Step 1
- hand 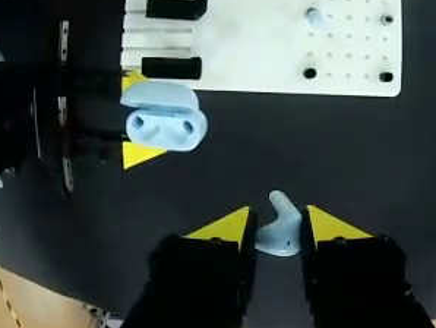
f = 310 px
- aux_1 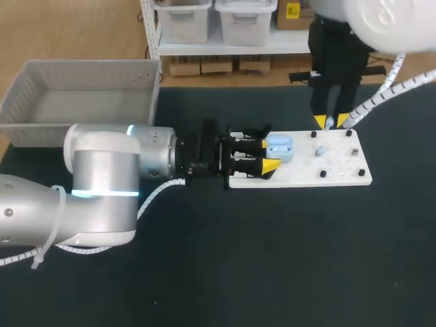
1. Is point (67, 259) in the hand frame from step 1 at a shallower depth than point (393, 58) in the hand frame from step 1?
No.
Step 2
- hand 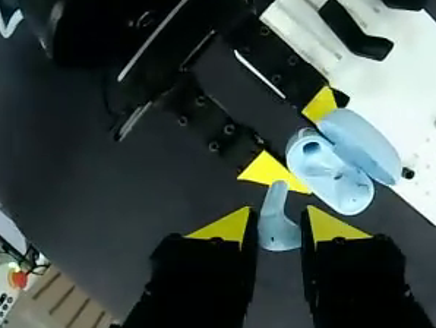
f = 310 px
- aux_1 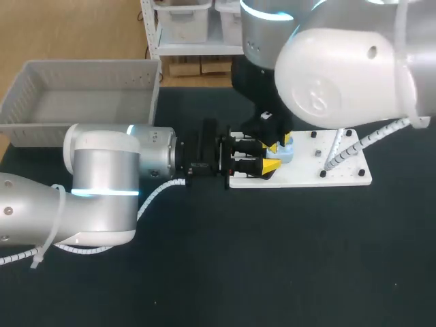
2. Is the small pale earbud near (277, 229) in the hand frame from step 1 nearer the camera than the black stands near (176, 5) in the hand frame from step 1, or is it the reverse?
small pale earbud
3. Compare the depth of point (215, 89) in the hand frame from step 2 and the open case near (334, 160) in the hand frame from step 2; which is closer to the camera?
open case near (334, 160) in the hand frame from step 2
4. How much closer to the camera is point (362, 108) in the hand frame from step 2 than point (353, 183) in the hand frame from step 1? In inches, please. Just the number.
2.4
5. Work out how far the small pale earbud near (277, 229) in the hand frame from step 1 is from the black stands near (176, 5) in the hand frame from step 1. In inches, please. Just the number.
9.7
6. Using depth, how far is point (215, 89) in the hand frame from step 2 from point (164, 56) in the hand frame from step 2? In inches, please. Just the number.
5.1
